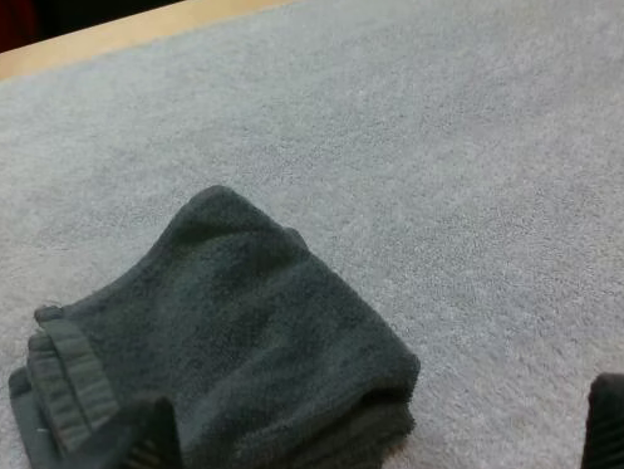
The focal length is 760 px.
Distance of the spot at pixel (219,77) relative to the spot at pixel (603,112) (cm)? 28.1
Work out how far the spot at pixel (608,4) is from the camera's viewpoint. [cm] 56.2
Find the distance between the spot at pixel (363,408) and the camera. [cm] 30.8
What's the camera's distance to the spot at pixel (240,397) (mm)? 297
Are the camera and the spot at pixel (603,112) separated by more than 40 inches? No
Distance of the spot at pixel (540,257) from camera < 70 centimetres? Yes
